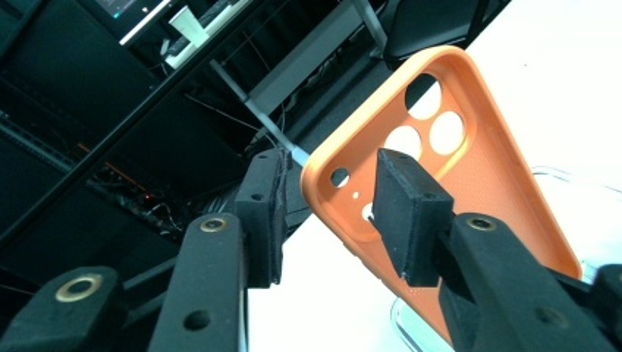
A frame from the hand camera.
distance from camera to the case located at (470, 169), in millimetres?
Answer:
130 mm or so.
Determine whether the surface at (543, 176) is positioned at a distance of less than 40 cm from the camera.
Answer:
yes
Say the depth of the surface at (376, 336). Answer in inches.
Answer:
Maybe 8.3 in.
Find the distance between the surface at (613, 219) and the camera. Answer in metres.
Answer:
0.176 m, roughly.
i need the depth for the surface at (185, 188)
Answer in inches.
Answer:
Its depth is about 68.4 in.
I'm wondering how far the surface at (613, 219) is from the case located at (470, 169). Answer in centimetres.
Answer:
My estimate is 11.7 cm.
